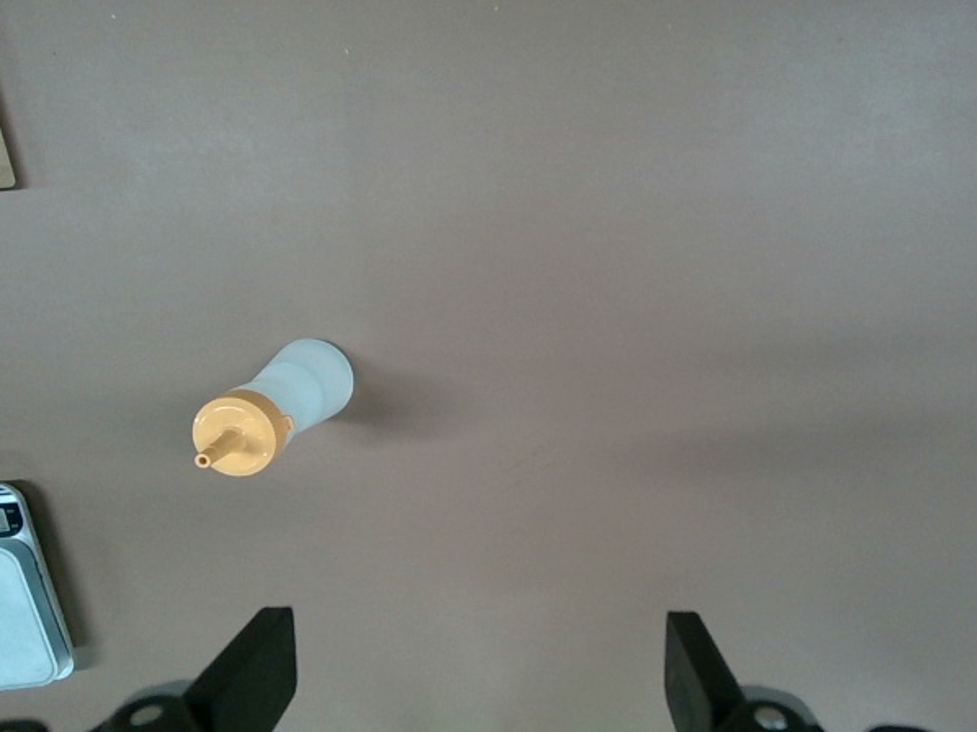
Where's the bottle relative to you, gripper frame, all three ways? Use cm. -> 16.4 to the left / 1.0 up / 23.1 forward
